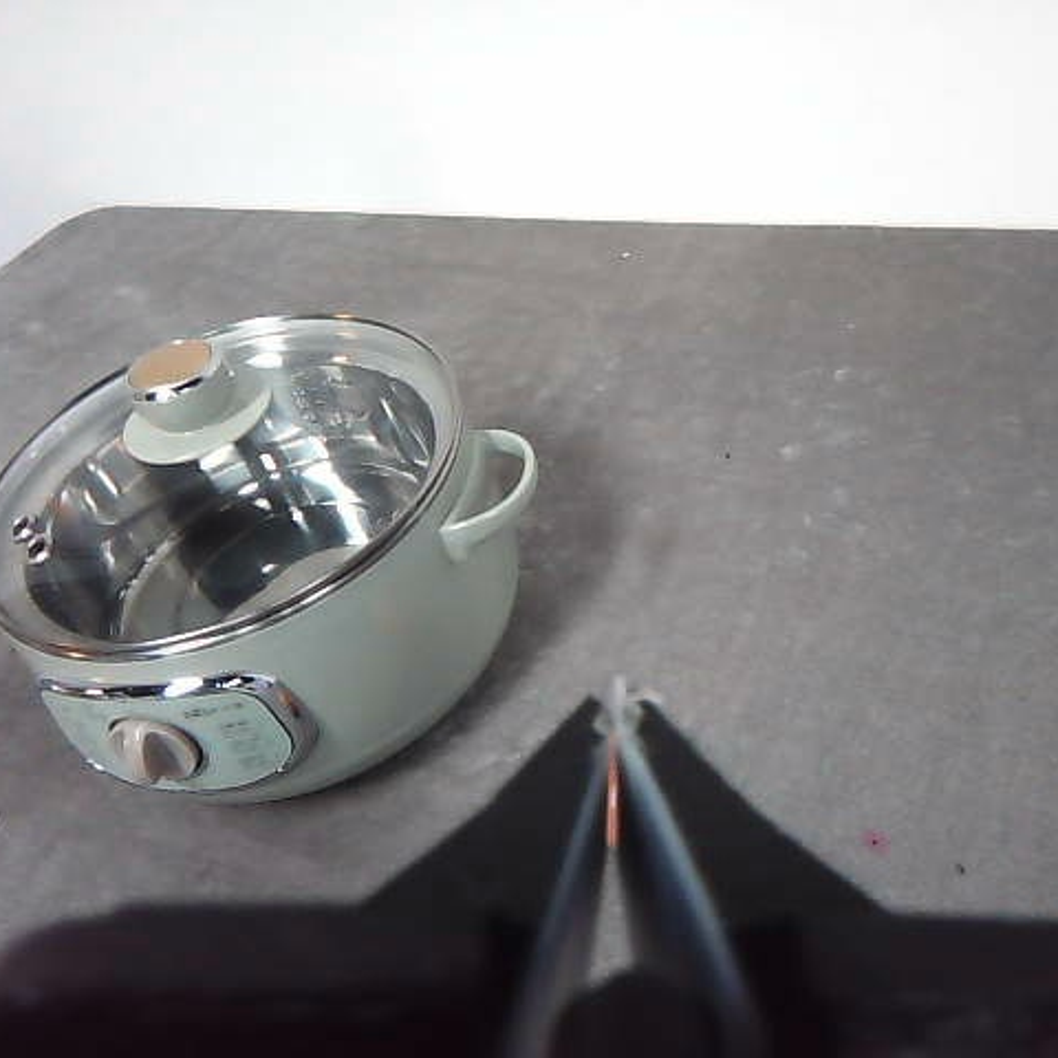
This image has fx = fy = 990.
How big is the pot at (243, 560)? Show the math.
True size ≈ 21.7 cm
Opposite edges: (41, 694), (468, 429)
Apparent size = √((468 - 41)² + (694 - 429)²) = 503 px
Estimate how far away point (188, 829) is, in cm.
49.7
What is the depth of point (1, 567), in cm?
46.0
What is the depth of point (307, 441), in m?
0.547
